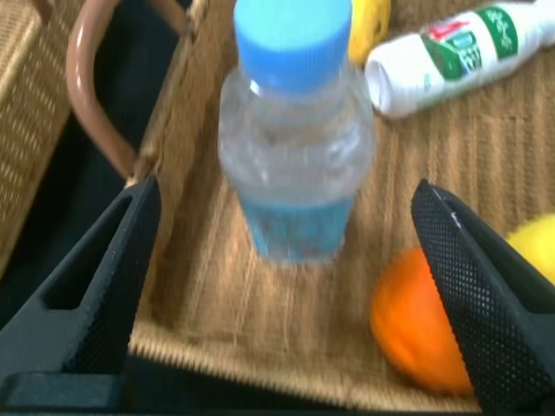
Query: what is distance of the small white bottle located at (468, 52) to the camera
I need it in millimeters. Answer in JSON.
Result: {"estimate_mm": 250}
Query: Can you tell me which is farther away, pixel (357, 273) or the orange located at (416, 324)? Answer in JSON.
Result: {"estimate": "pixel (357, 273)"}
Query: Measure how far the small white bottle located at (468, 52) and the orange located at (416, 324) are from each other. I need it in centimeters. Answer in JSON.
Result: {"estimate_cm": 18.3}
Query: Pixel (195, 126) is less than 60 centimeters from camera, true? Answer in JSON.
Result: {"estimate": true}
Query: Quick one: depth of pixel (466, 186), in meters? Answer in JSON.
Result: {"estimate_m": 0.269}
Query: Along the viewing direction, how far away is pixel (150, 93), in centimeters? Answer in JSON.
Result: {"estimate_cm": 31.0}
